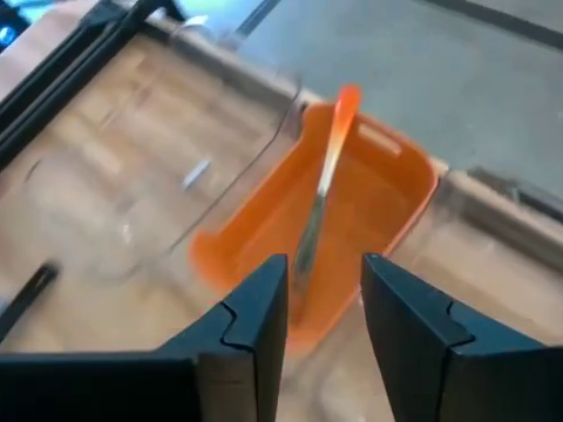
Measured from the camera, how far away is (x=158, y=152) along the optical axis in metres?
0.485

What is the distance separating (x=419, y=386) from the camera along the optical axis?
7.2 centimetres

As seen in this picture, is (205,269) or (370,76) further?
(370,76)

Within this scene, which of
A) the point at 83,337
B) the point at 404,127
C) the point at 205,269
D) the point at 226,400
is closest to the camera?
the point at 226,400

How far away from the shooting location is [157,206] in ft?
1.499

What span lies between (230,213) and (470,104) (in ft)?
3.603

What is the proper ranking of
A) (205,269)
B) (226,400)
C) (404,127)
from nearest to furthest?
(226,400), (205,269), (404,127)

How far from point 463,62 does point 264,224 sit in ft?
3.959

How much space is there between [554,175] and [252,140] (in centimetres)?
103.4

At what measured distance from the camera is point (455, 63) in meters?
1.293

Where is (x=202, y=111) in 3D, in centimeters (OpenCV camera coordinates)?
(-10.0, -12.6, 49.4)

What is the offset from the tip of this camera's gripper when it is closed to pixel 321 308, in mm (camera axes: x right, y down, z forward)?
(24, 76, 261)

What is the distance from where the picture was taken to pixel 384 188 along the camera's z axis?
396mm

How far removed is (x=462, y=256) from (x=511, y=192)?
81mm

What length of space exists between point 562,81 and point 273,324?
4.865ft

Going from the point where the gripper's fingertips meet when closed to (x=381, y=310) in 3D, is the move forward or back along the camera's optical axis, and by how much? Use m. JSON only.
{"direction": "back", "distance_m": 0.019}

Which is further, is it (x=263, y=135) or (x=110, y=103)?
(x=110, y=103)

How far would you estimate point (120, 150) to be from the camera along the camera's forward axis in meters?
0.500

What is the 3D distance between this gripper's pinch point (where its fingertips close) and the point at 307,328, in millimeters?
275

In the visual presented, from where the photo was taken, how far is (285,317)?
94mm

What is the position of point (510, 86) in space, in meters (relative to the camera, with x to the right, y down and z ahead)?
(0.747, -0.407, 1.213)

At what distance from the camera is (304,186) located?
1.373 feet

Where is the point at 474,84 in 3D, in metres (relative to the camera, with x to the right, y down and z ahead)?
(0.641, -0.419, 1.245)

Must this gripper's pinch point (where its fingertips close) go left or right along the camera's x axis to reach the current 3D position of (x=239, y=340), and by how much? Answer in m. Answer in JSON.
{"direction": "left", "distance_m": 0.022}

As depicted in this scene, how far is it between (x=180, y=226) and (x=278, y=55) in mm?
1222

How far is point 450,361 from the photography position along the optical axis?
0.060 meters

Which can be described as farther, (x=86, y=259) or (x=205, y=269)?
(x=86, y=259)
